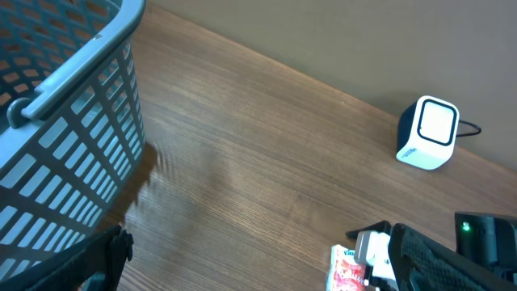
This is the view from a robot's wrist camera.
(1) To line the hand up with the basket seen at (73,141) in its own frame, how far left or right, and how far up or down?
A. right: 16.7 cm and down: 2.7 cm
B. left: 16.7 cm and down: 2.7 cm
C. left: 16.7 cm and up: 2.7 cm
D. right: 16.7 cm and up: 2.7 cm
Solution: B. left: 16.7 cm and down: 2.7 cm
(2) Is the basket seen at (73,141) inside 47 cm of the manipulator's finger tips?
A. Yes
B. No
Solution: A. Yes
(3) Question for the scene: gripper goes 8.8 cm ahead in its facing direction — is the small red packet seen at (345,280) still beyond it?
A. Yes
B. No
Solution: A. Yes
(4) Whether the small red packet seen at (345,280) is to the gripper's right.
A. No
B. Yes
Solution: B. Yes
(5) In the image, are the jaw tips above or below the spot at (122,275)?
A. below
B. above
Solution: B. above
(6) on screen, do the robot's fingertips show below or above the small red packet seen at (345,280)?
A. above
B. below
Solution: A. above
